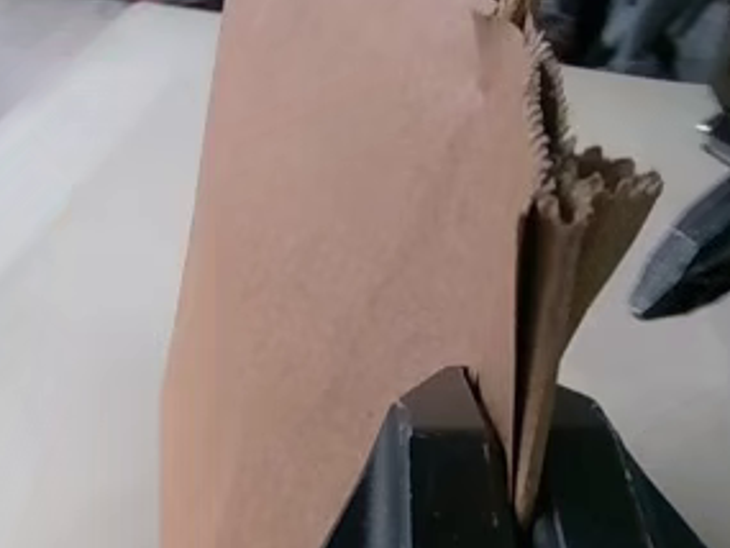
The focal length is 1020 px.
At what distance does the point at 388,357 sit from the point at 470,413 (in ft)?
0.11

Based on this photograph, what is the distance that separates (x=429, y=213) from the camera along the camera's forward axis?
0.341ft

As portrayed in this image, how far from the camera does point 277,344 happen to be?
149 mm

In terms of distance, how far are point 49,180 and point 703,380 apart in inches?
11.17

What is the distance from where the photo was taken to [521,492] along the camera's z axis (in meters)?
0.07

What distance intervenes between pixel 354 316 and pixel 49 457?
0.20 meters

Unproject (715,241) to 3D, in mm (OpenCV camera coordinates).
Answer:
(99, -9, 282)

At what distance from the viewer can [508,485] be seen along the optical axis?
71 millimetres

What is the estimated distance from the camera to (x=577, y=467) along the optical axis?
7.1cm

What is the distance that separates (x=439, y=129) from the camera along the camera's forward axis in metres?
0.11

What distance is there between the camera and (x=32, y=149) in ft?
1.55

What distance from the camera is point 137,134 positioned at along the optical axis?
0.50m

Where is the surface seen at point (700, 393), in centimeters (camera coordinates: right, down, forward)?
(11.7, 4.2, 34.6)

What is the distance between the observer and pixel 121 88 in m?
0.55

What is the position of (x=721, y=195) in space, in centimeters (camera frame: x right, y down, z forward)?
(10.3, -2.2, 29.1)
